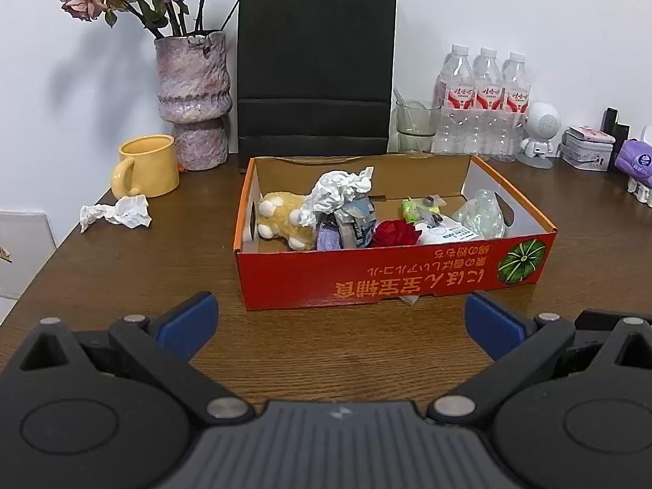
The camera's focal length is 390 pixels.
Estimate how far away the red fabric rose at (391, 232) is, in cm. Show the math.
Real size ≈ 4.7 cm
Endpoints: (372, 234), (417, 231)
Size in pixels = √((417 − 372)² + (234 − 231)²) = 45 px
Distance = focal length × real size / size in pixels = 390 × 4.7 / 45 = 40.7 cm
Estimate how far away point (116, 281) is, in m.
0.38
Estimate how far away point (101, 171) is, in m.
0.76
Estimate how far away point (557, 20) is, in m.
0.67
